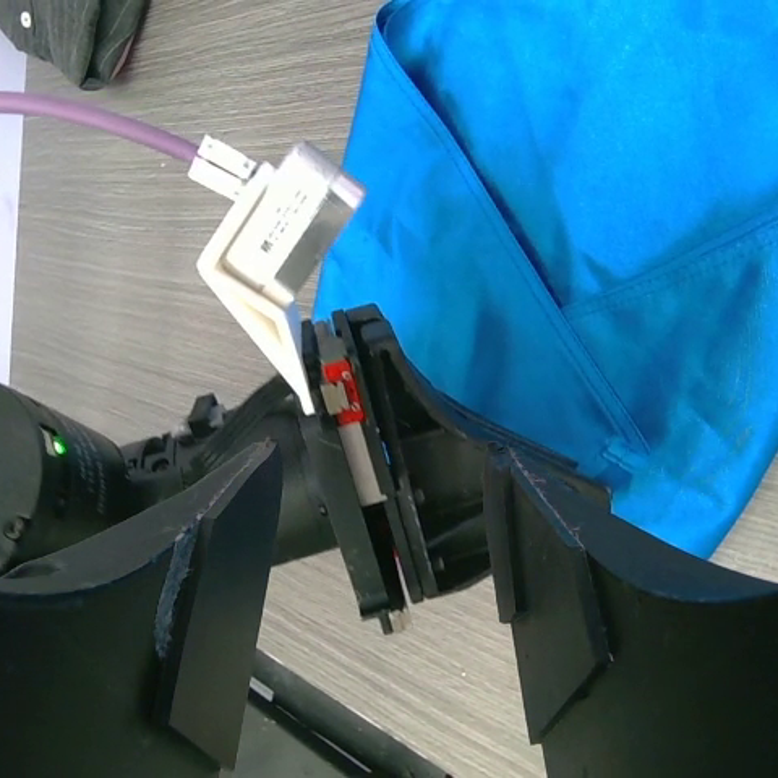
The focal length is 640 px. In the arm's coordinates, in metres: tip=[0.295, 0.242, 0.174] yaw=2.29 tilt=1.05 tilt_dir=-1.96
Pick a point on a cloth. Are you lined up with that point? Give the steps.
Cloth: at (624, 227)
Where the gripper would land if lowered straight down: (612, 436)
Offset right in the image ≈ 0.007 m
Offset up in the image ≈ 0.088 m
Image right, in the arm's axes = (cos(yaw), sin(yaw)) = (cos(2.29), sin(2.29)) = (-0.659, 0.752)
Image up, in the arm's axes = (-sin(yaw), cos(yaw)) = (-0.752, -0.659)
Move = offset right × image right + offset up × image up = 0.007 × (-0.659, 0.752) + 0.088 × (-0.752, -0.659) = (-0.071, -0.053) m
New position = tip + move = (0.295, 0.242) + (-0.071, -0.053) = (0.224, 0.189) m
Distance to move = √((-0.071)² + (-0.053)²) = 0.089 m
Lined up (within 0.02 m)? 0.089 ≥ 0.02, so no
